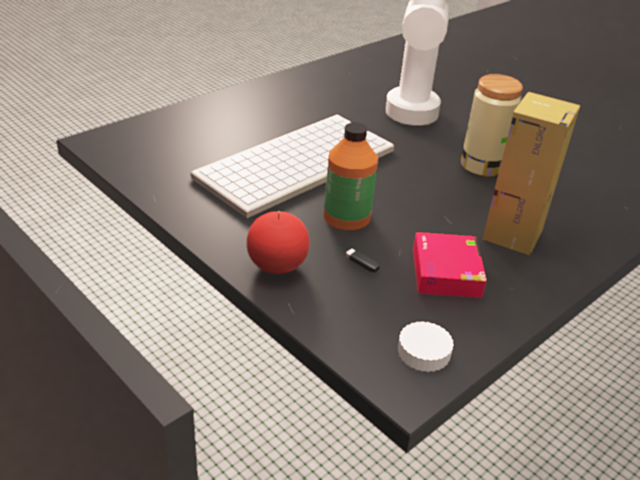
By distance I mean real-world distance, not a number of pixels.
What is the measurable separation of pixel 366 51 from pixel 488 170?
50.8 centimetres

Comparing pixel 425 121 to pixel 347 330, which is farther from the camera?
pixel 425 121

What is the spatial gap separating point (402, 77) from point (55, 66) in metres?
2.52

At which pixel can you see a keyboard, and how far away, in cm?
[278,167], 106.5 cm

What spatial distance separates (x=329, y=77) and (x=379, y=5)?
307.3 cm

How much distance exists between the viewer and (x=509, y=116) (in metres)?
1.05

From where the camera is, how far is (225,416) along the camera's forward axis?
1749 mm

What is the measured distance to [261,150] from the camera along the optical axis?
3.617 feet

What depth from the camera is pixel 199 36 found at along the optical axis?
3.68m

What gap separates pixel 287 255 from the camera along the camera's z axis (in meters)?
0.85

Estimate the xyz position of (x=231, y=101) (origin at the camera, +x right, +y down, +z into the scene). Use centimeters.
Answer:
(-15.6, -24.4, 126.7)

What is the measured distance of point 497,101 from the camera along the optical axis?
3.401ft

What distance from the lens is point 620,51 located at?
5.182ft

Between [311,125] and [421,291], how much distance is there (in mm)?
419

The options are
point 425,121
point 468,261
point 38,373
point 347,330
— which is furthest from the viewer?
point 425,121

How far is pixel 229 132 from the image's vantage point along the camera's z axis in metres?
1.18

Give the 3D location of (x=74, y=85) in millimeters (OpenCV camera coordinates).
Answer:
(-1071, -674, 3143)

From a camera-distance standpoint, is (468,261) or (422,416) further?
(468,261)
